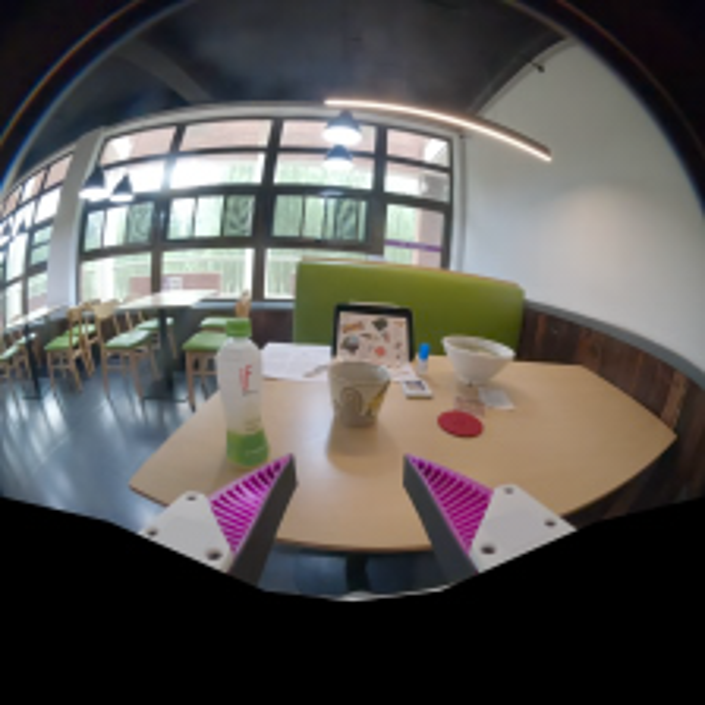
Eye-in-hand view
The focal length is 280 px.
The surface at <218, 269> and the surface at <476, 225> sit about 2.995 m from each other.
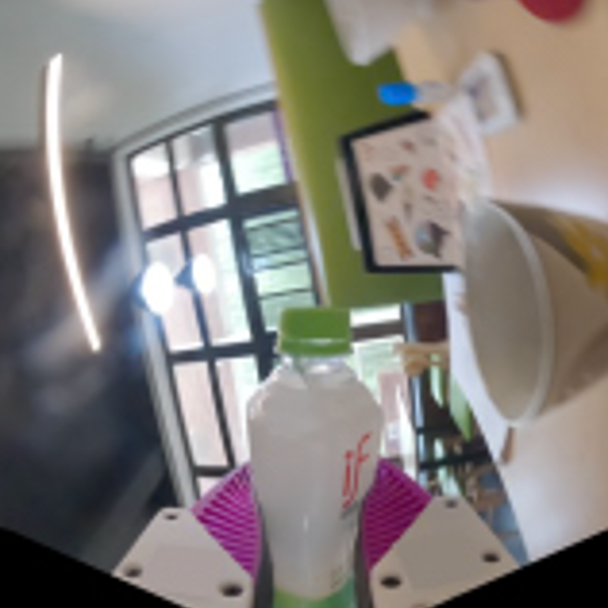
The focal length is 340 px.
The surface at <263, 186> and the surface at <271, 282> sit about 0.913 m from each other.
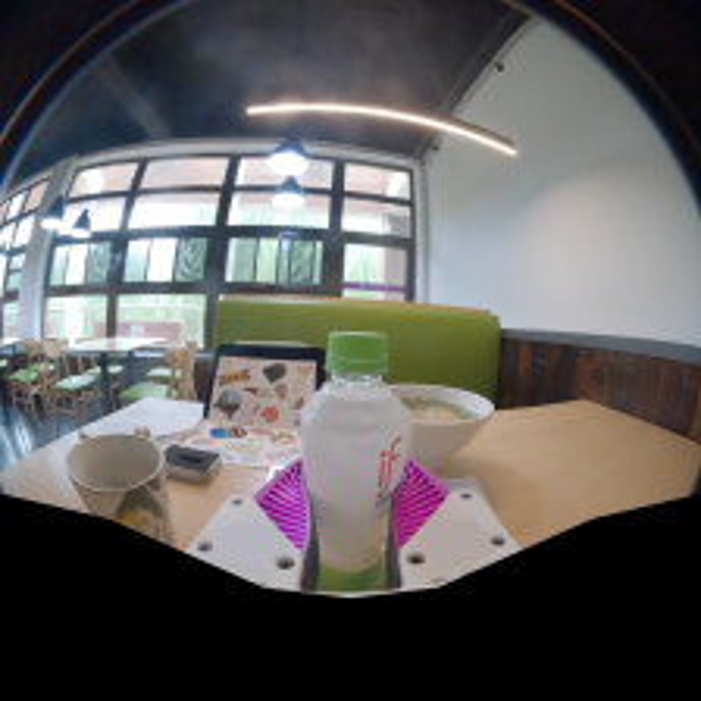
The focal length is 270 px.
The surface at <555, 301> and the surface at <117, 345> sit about 2.941 m from each other.
